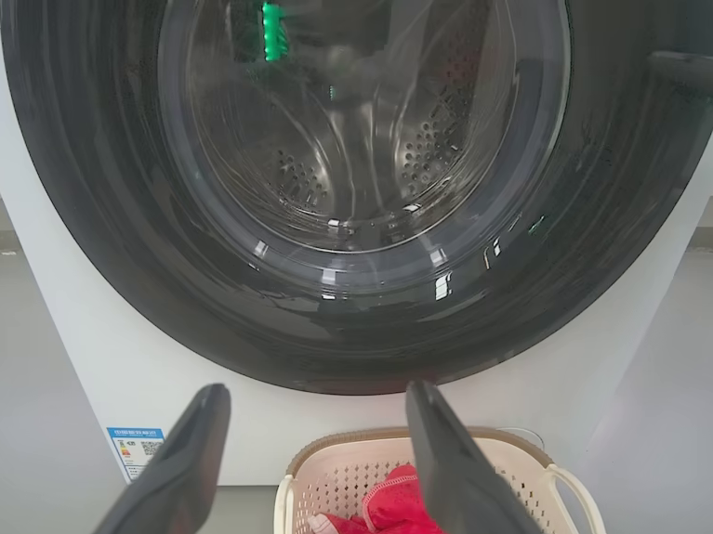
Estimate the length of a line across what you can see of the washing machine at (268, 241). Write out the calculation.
Physical size ≈ 55.9 cm
Opposite edges: (20, 241), (686, 241)
Size in pixels = 686 − 20 = 666 px
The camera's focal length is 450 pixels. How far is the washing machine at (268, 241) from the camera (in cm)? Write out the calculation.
Depth = focal length × physical size ÷ size in pixels = 450 × 55.9 ÷ 666 = 37.8 cm
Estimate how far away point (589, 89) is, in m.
0.28
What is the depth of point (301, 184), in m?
0.39
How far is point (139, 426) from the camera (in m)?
0.52
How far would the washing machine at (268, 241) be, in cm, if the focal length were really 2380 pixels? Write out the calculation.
Depth = focal length × physical size ÷ size in pixels = 2380 × 55.9 ÷ 666 = 199.8 cm
